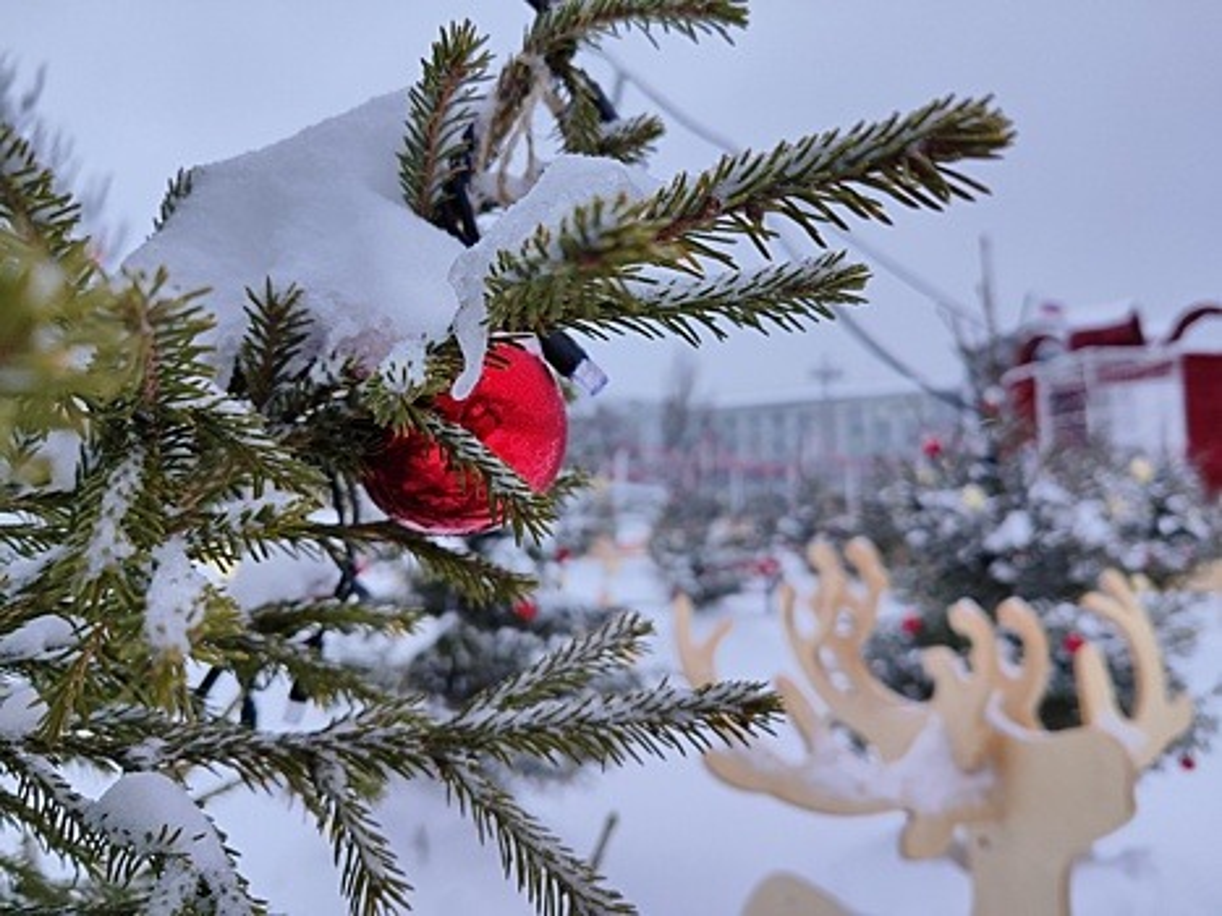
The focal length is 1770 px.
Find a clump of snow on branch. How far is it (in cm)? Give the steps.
Pixel: (354, 244)
Opposite edges: (124, 265), (652, 187)
Size in pixels = √((652 − 124)² + (265 − 187)²) = 534 px
Real size ≈ 18.6 cm
Depth = focal length × real size / size in pixels = 1770 × 18.6 / 534 = 61.7 cm
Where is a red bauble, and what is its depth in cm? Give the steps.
Pixel: (503, 433)
Opposite edges: (388, 514), (556, 383)
Size in pixels = √((556 − 388)² + (514 − 383)²) = 213 px
Real size ≈ 7.8 cm
Depth = focal length × real size / size in pixels = 1770 × 7.8 / 213 = 64.8 cm
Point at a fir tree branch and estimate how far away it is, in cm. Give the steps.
Pixel: (679, 299)
Opposite edges: (490, 307), (864, 283)
Size in pixels = √((864 − 490)² + (307 − 283)²) = 375 px
Real size ≈ 11.8 cm
Depth = focal length × real size / size in pixels = 1770 × 11.8 / 375 = 55.7 cm
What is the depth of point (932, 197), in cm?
49.0
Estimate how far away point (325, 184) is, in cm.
63.6
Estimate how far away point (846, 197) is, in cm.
50.3
